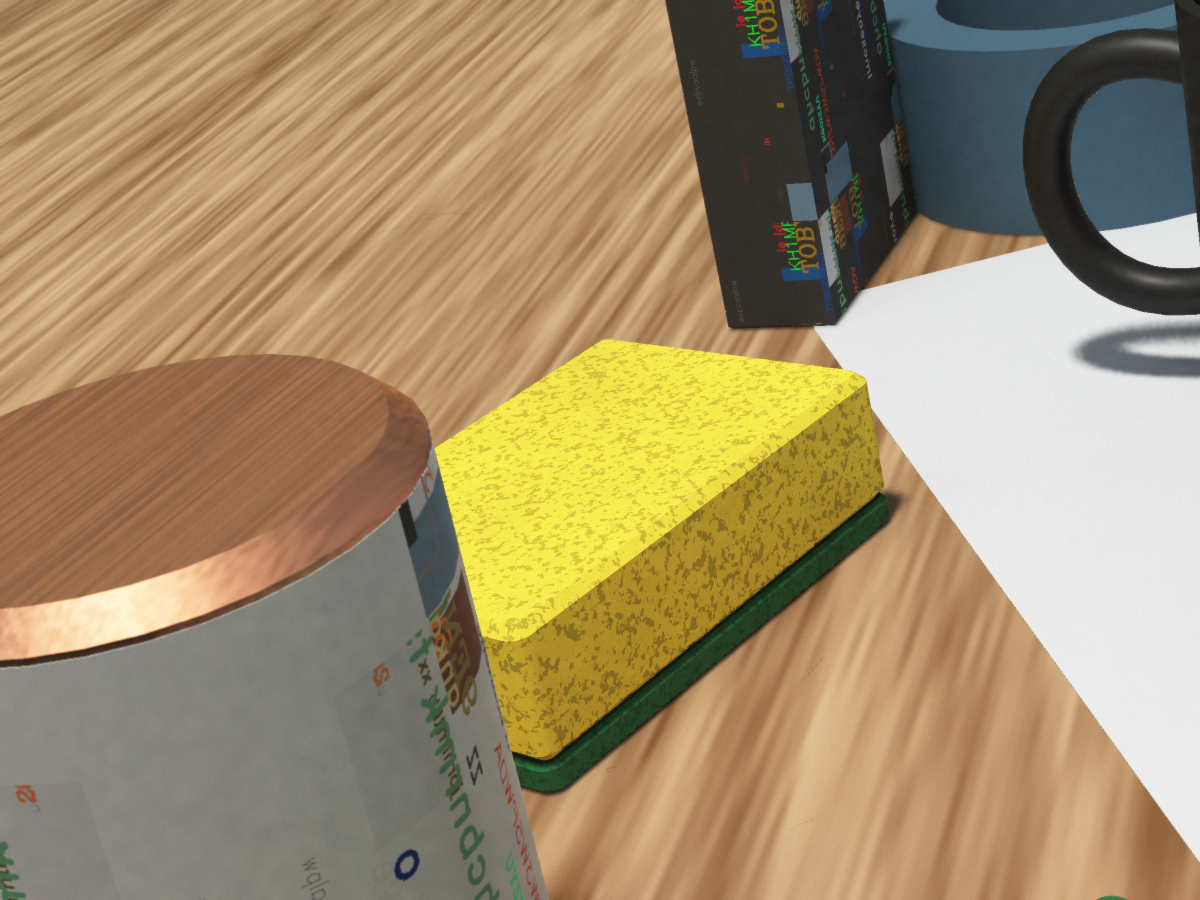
In this image, is the spot at (983, 553) over 30in away from the camera? Answer yes or no.
no
How far would I have to move to get from the spot at (700, 426) to the sponge at (648, 529) in a straight line (inches)? Answer in a sentence.
That's roughly 1.6in.
Estimate the camera's range to the spot at (879, 521). In inches, please. Tell me briefly.
Around 18.5in.
Could you estimate how far the sponge at (648, 529) is from the camera (inches)? Tell me briefly.
Close to 16.5in.
What is the true 3D distance from the spot at (850, 244) to the spot at (957, 41) (inches)? Answer in a sentence.
They're about 2.4in apart.
camera to the spot at (700, 426) distance pls
In inches, please. Tell me briefly.
About 17.8in from the camera.
